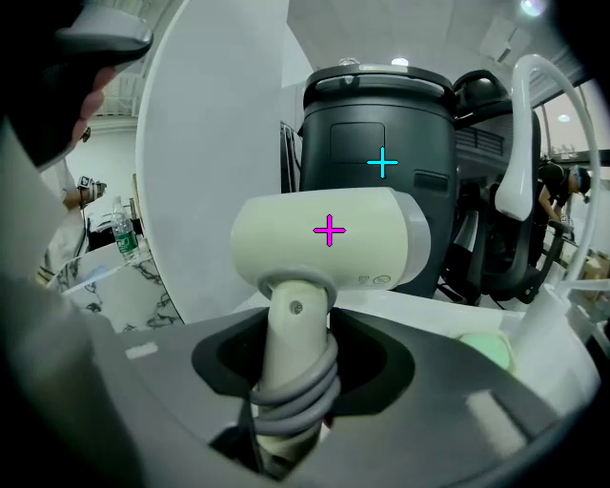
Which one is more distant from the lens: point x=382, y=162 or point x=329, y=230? point x=382, y=162
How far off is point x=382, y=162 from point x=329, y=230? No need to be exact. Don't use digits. forty-one centimetres
